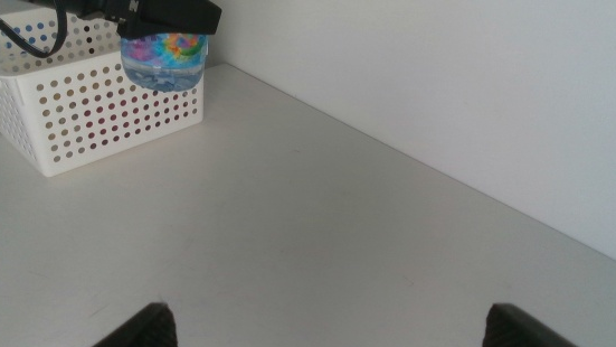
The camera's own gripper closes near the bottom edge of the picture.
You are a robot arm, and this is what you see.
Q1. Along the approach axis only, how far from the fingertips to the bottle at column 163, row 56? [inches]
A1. 11.1 inches

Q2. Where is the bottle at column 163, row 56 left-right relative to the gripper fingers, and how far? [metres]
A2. 0.111 metres left

